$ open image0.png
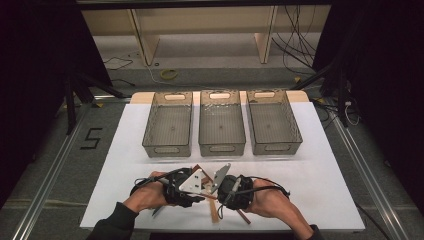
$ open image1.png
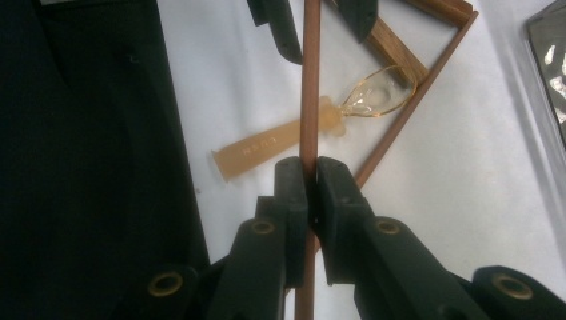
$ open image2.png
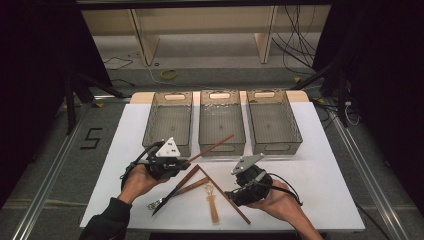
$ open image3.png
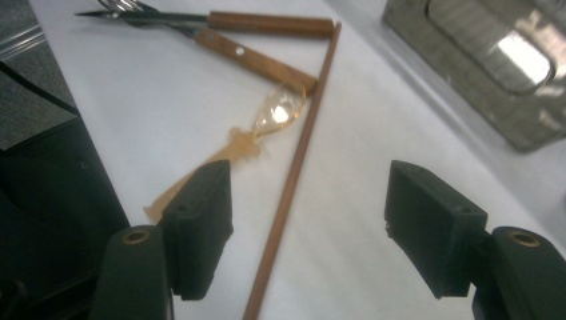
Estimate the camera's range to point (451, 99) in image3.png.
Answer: It's roughly 211 mm from the lens.
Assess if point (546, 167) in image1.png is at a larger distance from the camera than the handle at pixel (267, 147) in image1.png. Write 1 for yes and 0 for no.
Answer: 1
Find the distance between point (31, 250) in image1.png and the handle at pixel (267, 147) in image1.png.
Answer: Roughly 150 mm.
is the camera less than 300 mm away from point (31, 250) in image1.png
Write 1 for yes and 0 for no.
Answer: 1
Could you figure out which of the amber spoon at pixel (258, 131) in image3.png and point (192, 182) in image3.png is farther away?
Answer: The farther one is the amber spoon at pixel (258, 131) in image3.png.
